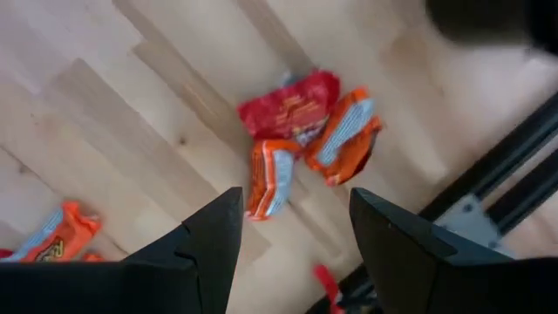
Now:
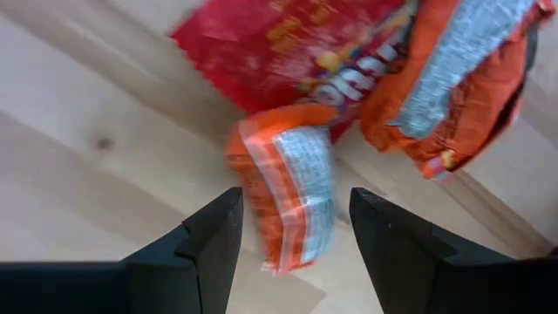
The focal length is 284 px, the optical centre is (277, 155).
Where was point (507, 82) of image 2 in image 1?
[362, 150]
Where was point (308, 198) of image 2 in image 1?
[278, 182]
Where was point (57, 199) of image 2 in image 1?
[148, 164]
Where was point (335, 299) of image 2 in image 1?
[276, 249]
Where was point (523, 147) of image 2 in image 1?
[375, 182]
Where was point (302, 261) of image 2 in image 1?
[265, 214]
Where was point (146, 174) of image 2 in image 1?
[198, 161]
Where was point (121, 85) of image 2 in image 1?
[200, 117]
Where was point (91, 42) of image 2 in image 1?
[193, 96]
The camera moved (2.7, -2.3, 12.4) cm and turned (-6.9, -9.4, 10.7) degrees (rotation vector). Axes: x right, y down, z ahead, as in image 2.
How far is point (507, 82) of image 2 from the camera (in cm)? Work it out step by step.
Match in image 1: (362, 150)
Lens distortion: small
With the camera's turn undone = (362, 150) rotated by (6.9, 9.4, -10.7) degrees = (411, 93)
Disparity in x = 411 − 507 = -96 px
Pixels from centre = 411 − 277 = 134 px
Depth = (focal length × move right − pixels from centre × move ahead) ÷ disparity = (284 × 2.7 − 134 × 12.4) ÷ (-96) = (766.8 − 1661.6) ÷ (-96) = -894.8 ÷ (-96) = 9.3 cm
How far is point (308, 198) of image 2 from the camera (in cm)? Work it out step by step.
Match in image 1: (278, 182)
Lens distortion: small
With the camera's turn undone = (278, 182) rotated by (6.9, 9.4, -10.7) degrees = (327, 143)
Disparity in y = 143 − 198 = -55 px
Pixels from centre = 143 − 155 = -12 px
Depth = (focal length × move down − pixels from centre × move ahead) ÷ disparity = (284 × (-2.3) − (-12) × 12.4) ÷ (-55) = (-653.2 − (-148.8)) ÷ (-55) = -504.4 ÷ (-55) = 9.2 cm
